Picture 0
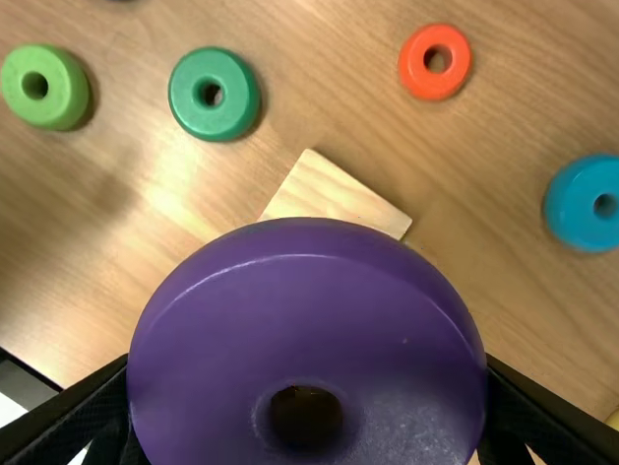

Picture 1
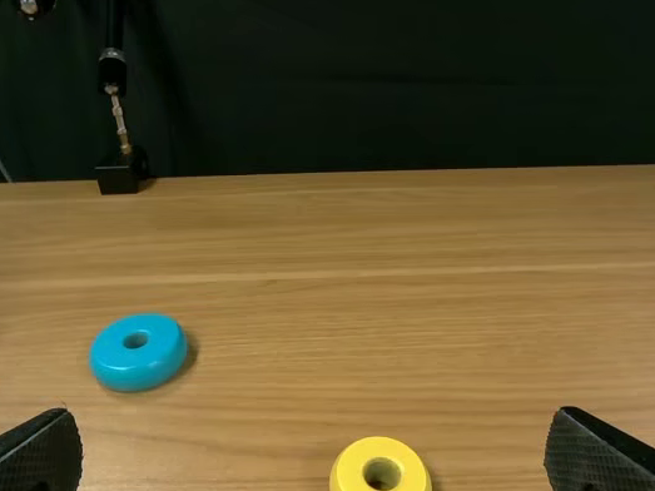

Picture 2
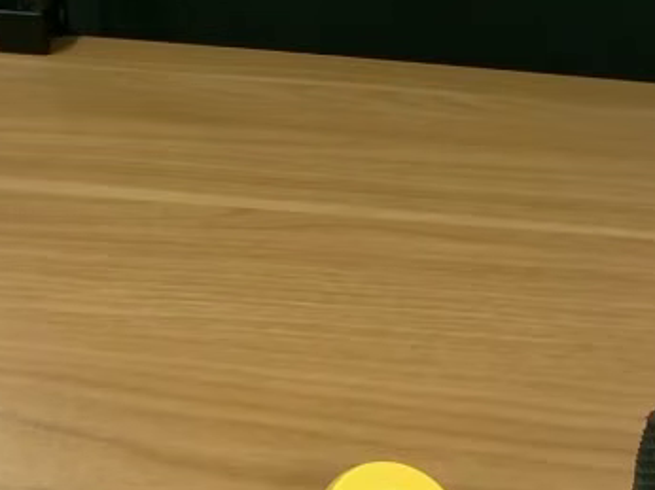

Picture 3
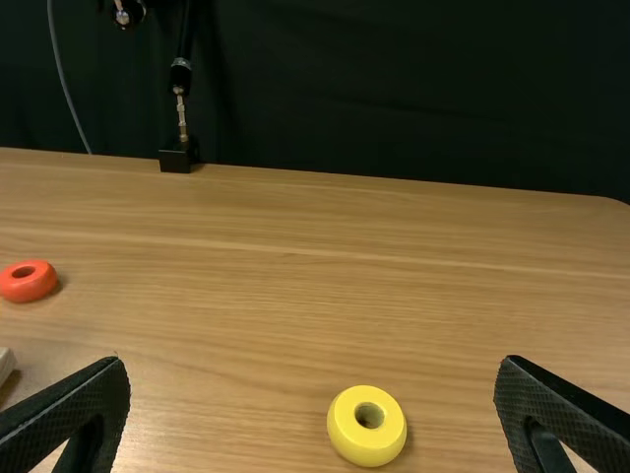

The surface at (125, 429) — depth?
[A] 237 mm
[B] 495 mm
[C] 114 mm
[A] 237 mm

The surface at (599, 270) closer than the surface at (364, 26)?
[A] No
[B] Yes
[B] Yes

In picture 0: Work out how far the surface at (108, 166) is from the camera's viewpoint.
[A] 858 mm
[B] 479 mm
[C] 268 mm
[C] 268 mm

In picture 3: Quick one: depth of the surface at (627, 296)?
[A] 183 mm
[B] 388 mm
[B] 388 mm

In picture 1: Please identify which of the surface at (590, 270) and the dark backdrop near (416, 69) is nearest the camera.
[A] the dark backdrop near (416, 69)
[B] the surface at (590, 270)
[B] the surface at (590, 270)

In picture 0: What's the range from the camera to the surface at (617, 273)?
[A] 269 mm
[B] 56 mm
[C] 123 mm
[A] 269 mm

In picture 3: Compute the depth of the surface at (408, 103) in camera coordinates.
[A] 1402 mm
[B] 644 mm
[B] 644 mm

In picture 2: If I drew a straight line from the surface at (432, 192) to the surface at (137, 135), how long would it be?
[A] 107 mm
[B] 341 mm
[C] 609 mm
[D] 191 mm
[D] 191 mm

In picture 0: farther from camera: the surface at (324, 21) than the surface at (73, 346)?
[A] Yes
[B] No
[B] No

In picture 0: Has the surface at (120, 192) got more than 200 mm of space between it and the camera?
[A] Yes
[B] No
[A] Yes

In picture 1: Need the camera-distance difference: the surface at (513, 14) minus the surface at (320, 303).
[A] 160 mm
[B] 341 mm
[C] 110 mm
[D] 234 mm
[D] 234 mm

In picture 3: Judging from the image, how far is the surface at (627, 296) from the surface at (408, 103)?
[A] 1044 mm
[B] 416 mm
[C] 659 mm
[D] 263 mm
[B] 416 mm

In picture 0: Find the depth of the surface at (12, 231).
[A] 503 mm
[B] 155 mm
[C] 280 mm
[C] 280 mm

